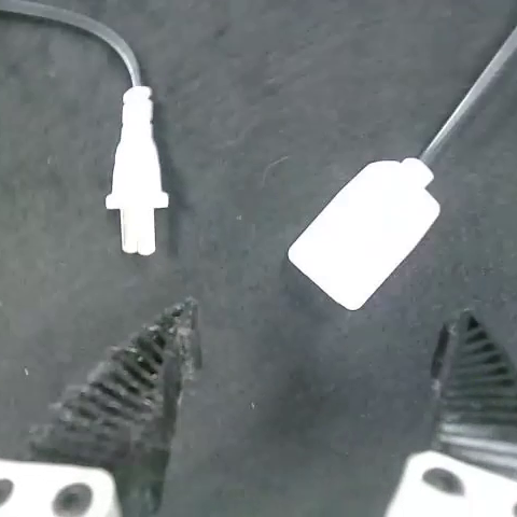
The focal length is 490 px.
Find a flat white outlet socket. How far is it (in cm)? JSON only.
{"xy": [365, 231], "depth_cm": 17.5}
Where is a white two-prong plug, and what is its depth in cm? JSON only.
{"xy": [138, 183], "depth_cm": 17.0}
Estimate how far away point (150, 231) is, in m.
0.177
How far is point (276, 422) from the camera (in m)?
0.205
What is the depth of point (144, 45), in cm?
16.9
